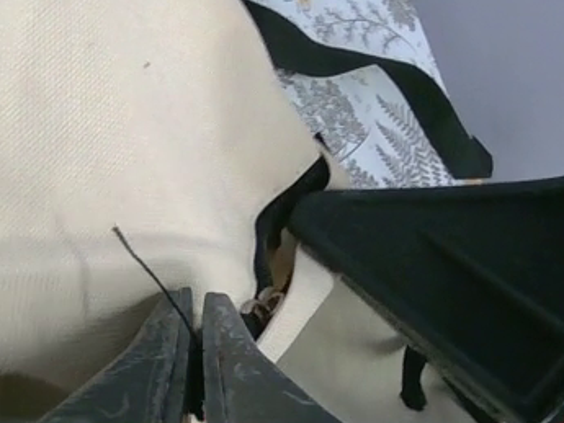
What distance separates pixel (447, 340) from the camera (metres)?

0.186 m.

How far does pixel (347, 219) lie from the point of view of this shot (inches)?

7.8 in or so.

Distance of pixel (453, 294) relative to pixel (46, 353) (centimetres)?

Roughly 10.7 cm.

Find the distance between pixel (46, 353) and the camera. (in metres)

Approximately 0.134 m.

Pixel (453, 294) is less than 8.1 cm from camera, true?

no

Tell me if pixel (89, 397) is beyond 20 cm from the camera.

no

